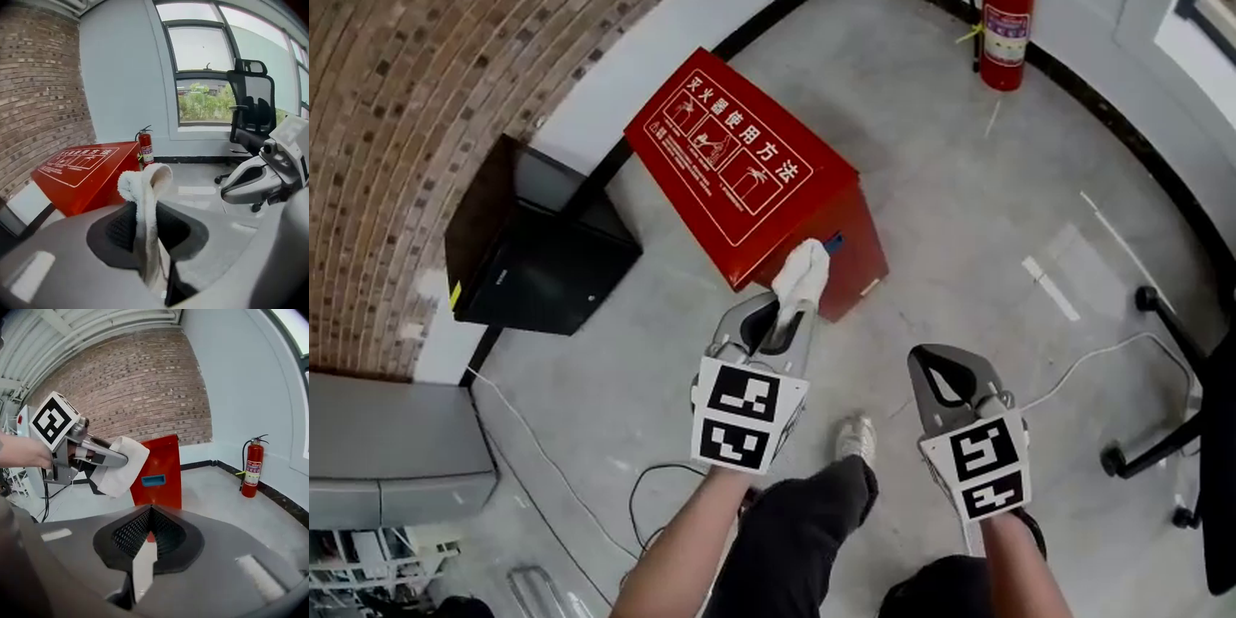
true distance the cloth near 145,208 to point 146,124: 40 in.
line length point 74,117 to point 120,122: 23 in.
real distance point 160,144 to point 152,137: 5 in.
depth at point 152,137: 41 in.
sensor-to-cloth near 145,208 distance: 3 in.
direct distance point 159,101–point 144,120: 10 in.
range to point 120,122: 41 in.
